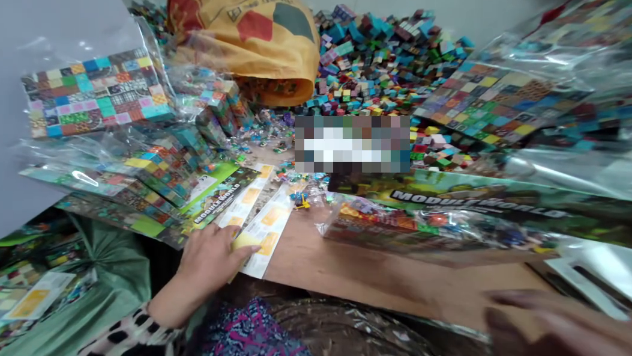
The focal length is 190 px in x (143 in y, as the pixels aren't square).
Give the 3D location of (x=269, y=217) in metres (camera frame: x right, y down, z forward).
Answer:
(-0.088, 0.100, 0.351)

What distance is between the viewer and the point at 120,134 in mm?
231

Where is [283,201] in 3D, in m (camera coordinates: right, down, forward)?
(-0.065, 0.063, 0.375)

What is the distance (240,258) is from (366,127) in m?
0.563

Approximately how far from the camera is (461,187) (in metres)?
0.181

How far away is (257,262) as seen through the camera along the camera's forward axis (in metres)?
0.293

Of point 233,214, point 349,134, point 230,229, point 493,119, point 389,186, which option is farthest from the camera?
point 349,134

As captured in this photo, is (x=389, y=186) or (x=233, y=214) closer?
(x=389, y=186)

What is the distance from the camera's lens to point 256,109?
0.466m

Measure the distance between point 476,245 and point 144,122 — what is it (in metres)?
0.482

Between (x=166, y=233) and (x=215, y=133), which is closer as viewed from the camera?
(x=166, y=233)

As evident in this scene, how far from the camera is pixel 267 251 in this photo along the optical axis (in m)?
0.304

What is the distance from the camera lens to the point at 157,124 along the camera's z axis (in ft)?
0.887

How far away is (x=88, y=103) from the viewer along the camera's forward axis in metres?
0.229

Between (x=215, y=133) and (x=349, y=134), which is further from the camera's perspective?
(x=349, y=134)

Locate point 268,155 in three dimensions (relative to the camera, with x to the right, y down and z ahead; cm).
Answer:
(-12.5, -7.9, 48.2)

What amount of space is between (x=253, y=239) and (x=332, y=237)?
13.6 centimetres

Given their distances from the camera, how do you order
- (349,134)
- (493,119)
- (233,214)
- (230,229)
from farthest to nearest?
(349,134) → (493,119) → (233,214) → (230,229)

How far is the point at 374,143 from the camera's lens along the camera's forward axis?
1.993 ft

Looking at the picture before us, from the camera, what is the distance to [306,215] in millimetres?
366

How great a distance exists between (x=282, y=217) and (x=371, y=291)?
0.194m

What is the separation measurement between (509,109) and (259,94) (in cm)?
52.2

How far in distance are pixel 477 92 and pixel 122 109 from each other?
0.661m
